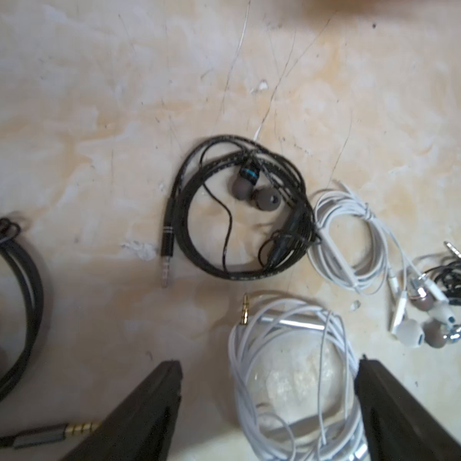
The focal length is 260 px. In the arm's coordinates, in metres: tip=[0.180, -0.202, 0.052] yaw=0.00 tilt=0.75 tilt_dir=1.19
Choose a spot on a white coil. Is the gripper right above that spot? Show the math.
White coil: at (295, 383)
Going straight down, the gripper lands at: (243, 350)
Error right in the image ≈ 0.031 m
Error up in the image ≈ -0.019 m
Image right, in the arm's axes = (cos(yaw), sin(yaw)) = (cos(0.00), sin(0.00)) = (1.000, 0.000)
Image up, in the arm's axes = (-sin(yaw), cos(yaw)) = (0.000, 1.000)
Move = error right * image right + error up * image up = 0.031 * (1.000, 0.000) + (-0.019) * (0.000, 1.000) = (0.031, -0.019) m
New position = tip + move = (0.180, -0.202) + (0.031, -0.019) = (0.211, -0.221) m
Distance to move = sqrt(0.031^2 + (-0.019)^2) = 0.036 m
Lined up (within 0.02 m)? 0.036 >= 0.02, so no
